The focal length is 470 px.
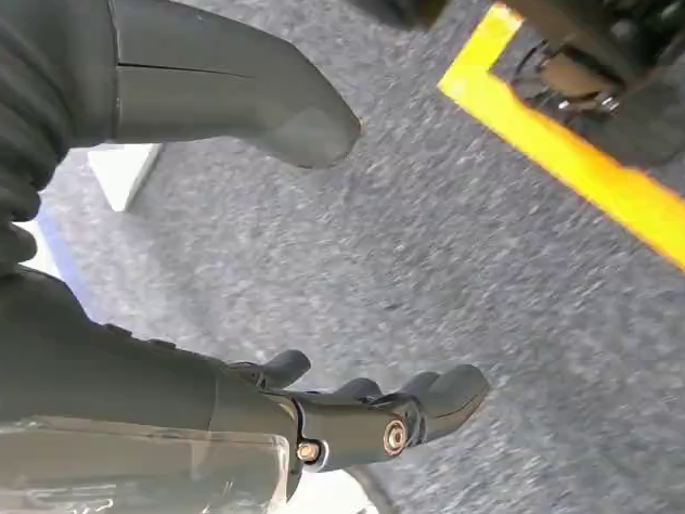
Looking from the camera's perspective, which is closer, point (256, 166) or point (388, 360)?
point (388, 360)

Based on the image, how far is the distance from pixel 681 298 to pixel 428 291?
349mm

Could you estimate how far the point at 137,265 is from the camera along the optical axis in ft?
4.323

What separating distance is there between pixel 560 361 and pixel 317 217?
50.4cm

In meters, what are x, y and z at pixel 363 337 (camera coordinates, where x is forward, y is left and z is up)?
(0.850, -0.039, -0.146)

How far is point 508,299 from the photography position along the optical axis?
0.691m

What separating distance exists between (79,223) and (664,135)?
1.574 meters

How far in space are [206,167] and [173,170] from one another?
0.134 meters

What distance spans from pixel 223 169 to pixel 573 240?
77.0 cm

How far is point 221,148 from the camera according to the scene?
1.105 meters

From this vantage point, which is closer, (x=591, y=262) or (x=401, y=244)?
(x=591, y=262)

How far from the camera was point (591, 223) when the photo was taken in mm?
625

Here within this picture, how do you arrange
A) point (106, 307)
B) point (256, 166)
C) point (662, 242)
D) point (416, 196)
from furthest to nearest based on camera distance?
point (106, 307)
point (256, 166)
point (416, 196)
point (662, 242)

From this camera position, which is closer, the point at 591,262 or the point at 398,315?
the point at 591,262

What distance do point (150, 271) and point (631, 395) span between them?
113.4 cm

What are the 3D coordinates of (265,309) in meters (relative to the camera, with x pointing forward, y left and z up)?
(1.003, 0.163, -0.112)

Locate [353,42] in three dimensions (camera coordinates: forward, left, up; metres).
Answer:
(0.880, -0.022, 0.403)

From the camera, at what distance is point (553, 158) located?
0.657m

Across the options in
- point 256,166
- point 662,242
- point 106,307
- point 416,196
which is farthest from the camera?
point 106,307

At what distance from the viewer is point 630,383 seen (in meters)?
0.592

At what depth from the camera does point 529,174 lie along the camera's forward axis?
2.221 feet

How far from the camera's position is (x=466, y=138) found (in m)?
0.738

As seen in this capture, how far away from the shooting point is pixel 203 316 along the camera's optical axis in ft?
3.722
